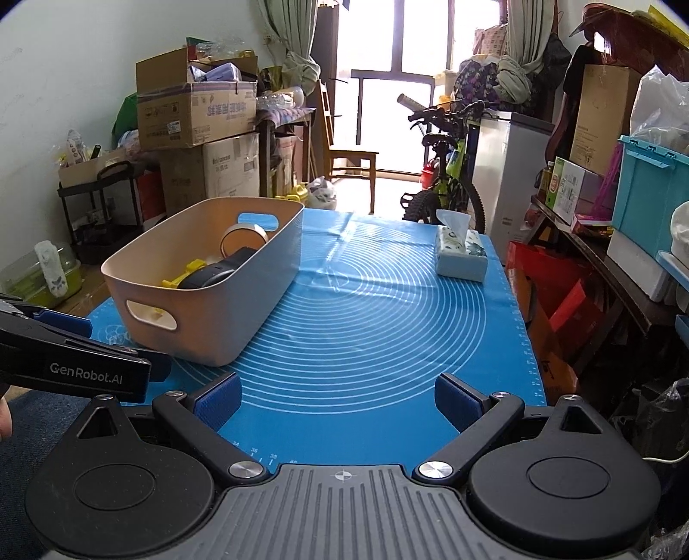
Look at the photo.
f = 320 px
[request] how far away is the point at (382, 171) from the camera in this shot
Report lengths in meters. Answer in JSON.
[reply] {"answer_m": 3.108}
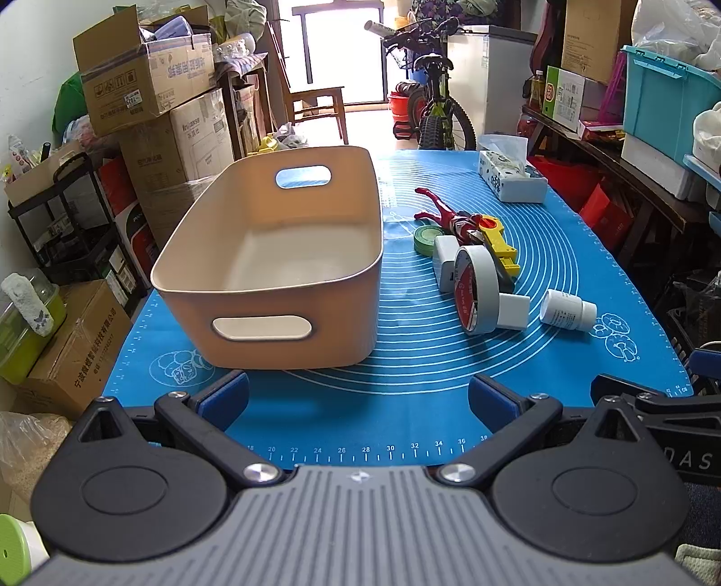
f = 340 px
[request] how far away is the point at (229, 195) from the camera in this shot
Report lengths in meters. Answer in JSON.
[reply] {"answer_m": 0.420}
